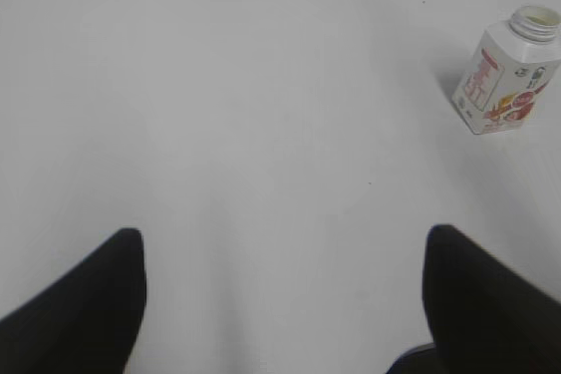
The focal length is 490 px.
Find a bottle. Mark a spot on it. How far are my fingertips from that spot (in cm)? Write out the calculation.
Where the fingertips would meet: pixel (285, 263), depth: about 12.0 cm
Bottle: pixel (505, 72), depth: about 42.2 cm
Ahead = object depth - fingertip depth = 42.2 - 12.0 = 30.2 cm
Right of the fingertips: about 19.5 cm
Down from the fingertips: about -7.5 cm
Distance = sqrt(ahead^2 + right^2 + down^2) = sqrt(30.2^2 + 19.5^2 + (-7.5)^2) = 36.7 cm
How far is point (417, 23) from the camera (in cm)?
58.2
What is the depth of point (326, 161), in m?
0.44
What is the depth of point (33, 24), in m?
0.54
